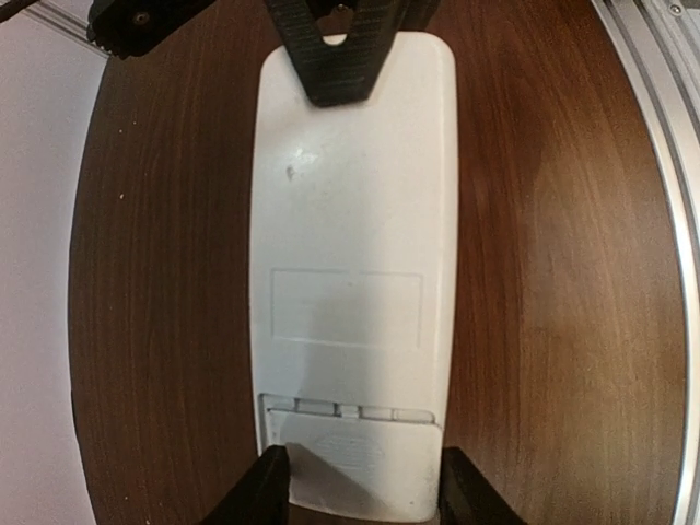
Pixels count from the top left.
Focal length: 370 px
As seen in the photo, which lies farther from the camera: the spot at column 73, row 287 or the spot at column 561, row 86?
The spot at column 73, row 287.
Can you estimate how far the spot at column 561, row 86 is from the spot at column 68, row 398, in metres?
0.710 m.
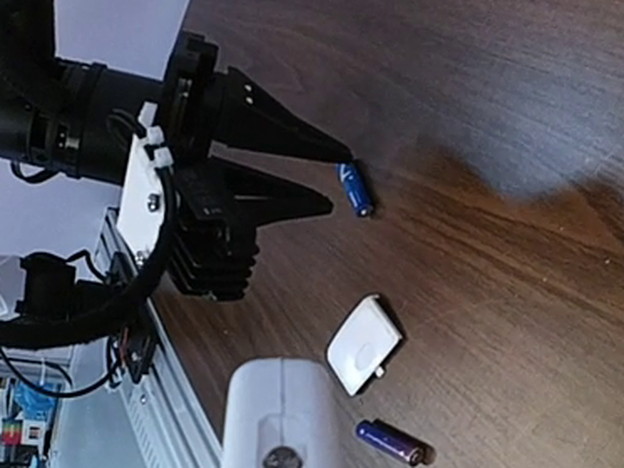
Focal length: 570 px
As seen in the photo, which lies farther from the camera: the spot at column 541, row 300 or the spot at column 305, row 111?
The spot at column 305, row 111.
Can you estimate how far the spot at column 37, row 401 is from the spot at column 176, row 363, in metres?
0.609 m.
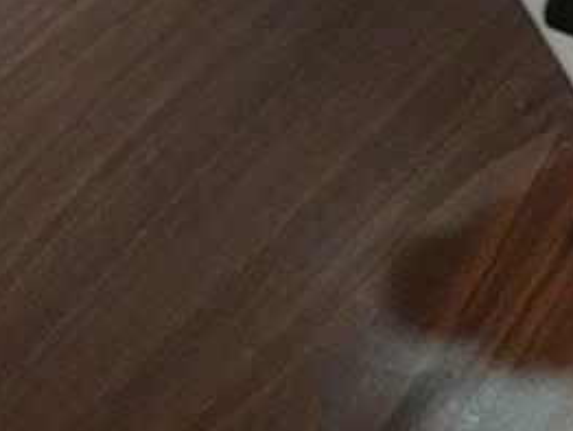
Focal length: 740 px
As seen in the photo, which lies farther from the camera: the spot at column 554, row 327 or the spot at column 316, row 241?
The spot at column 316, row 241.
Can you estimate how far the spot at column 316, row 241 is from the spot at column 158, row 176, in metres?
0.076 m.
